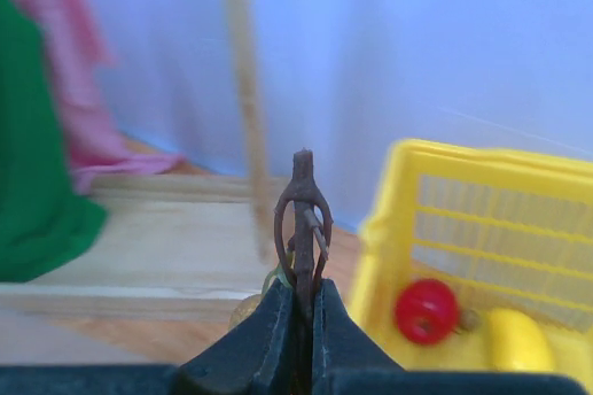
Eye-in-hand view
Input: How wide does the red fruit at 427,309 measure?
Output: about 71 millimeters
